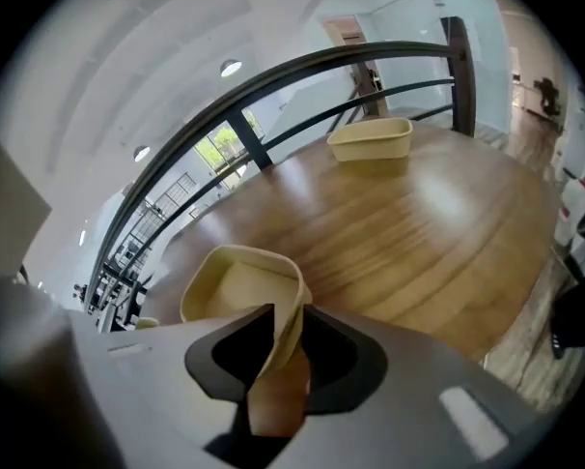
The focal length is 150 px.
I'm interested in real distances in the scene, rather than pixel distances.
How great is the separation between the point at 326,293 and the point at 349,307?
0.027m

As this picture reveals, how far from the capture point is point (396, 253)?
12.9 centimetres

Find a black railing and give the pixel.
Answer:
[301,73]

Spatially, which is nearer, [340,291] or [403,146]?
[340,291]

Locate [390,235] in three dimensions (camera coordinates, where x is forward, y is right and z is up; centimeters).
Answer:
(14.4, 10.8, -0.1)

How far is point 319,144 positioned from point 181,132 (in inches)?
18.78

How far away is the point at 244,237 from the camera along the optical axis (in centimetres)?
27.3

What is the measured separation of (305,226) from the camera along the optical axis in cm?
21.5

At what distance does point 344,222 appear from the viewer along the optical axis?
0.613 feet

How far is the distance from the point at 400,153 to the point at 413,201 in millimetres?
127

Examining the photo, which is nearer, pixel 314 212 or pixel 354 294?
pixel 354 294

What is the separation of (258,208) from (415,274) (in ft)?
0.985

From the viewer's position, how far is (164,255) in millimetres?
468

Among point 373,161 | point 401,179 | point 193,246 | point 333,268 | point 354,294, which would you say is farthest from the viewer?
point 193,246

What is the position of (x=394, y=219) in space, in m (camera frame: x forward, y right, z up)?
(0.154, 0.121, 0.019)

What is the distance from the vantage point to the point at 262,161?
0.537 meters

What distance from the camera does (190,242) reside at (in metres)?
0.404

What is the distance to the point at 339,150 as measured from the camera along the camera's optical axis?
10.67 inches
